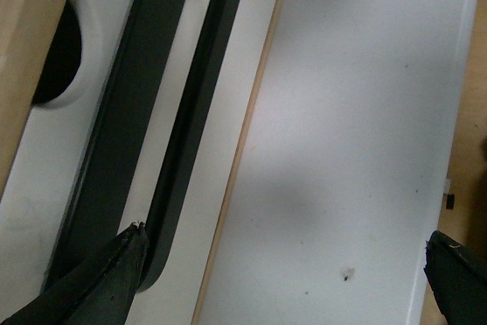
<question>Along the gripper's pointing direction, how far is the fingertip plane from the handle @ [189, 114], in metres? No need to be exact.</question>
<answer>0.07</answer>
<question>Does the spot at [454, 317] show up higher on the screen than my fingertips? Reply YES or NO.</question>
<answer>NO</answer>
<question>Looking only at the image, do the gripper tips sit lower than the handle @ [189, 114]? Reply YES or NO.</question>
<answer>YES</answer>
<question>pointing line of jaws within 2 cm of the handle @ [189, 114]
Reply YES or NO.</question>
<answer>NO</answer>
